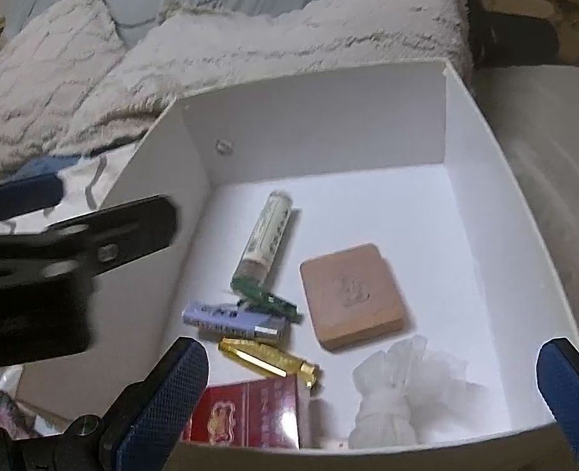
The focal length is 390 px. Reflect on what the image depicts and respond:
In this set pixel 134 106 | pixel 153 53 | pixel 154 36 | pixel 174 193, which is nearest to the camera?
pixel 174 193

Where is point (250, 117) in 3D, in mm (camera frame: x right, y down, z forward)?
(-40, -112, 366)

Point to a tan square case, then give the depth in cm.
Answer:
[353, 294], 27.1 cm

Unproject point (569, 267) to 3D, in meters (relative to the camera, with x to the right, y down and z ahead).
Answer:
(0.232, 0.029, 0.266)

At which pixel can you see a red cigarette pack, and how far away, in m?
(245, 411), 0.213 m

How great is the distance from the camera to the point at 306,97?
342 millimetres

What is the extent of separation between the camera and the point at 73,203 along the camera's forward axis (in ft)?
1.562

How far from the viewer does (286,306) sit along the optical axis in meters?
0.283

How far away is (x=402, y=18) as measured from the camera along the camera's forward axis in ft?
1.217

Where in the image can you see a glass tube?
[267, 238]

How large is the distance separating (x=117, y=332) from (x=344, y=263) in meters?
0.176

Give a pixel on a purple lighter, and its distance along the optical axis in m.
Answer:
(232, 318), 0.277 m

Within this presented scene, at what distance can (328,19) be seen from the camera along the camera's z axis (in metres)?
0.444

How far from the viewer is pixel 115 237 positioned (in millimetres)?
111

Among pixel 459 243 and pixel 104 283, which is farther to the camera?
pixel 459 243

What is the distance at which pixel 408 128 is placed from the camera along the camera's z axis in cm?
34.8

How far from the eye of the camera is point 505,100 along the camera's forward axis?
47.0 cm

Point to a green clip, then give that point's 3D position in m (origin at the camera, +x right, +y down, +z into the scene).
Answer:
(267, 299), at (-0.017, 0.046, 0.284)

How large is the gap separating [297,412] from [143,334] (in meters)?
0.142

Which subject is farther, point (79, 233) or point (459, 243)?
point (459, 243)

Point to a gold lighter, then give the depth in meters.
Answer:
(270,359), 0.258 meters

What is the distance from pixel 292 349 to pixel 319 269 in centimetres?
6.5

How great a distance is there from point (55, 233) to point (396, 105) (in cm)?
31.2
